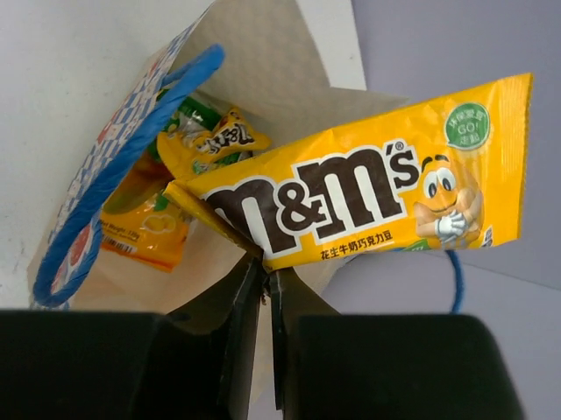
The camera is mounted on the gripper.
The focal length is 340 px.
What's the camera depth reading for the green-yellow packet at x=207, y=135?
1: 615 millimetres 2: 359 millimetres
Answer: 2
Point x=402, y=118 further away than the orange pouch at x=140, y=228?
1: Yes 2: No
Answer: 2
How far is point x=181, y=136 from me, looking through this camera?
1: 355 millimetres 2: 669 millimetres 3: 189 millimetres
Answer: 1
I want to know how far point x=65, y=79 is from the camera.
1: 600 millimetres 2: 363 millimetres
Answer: 2
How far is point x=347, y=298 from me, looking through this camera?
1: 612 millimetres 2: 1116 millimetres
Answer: 1
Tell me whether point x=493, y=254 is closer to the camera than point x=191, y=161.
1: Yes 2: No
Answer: 2
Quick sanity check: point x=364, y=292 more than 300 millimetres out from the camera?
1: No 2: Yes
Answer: 2
